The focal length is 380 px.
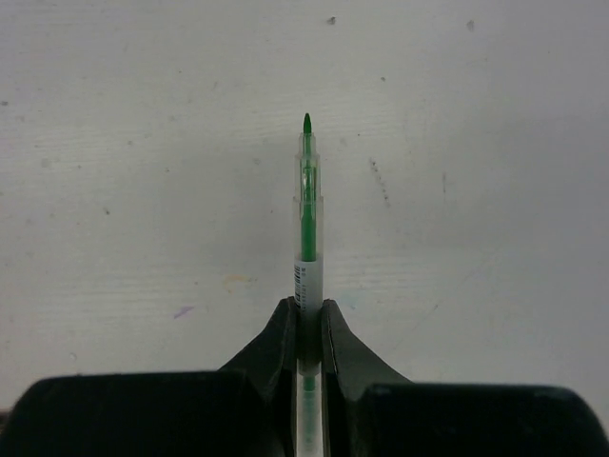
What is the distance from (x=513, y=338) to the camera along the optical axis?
24.4cm

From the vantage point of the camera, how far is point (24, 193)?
0.204 metres

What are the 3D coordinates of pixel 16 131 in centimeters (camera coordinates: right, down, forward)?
(-15.7, -5.5, 19.7)

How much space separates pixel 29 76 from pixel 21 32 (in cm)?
2.0

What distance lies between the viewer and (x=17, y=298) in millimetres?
216

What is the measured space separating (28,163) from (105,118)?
1.94 inches

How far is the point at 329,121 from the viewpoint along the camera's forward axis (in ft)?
0.676

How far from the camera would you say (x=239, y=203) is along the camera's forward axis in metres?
0.213

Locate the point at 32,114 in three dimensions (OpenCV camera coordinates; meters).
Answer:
(-0.148, -0.063, 0.195)

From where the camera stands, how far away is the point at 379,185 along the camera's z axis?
21.6cm

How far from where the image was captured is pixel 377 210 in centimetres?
21.9

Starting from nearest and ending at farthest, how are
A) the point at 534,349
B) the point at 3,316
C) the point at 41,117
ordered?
the point at 41,117 → the point at 3,316 → the point at 534,349

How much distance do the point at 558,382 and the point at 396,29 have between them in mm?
252

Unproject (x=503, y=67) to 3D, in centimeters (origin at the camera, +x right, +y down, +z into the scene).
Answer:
(10.7, -9.3, 20.6)

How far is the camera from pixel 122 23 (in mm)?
189

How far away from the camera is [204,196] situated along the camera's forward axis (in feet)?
0.691

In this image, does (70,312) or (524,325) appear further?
(524,325)

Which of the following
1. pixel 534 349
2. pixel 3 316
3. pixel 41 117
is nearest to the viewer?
pixel 41 117

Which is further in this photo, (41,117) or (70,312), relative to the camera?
(70,312)

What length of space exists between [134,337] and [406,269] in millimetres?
171

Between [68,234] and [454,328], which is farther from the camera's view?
[454,328]

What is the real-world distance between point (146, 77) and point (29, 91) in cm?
6.0
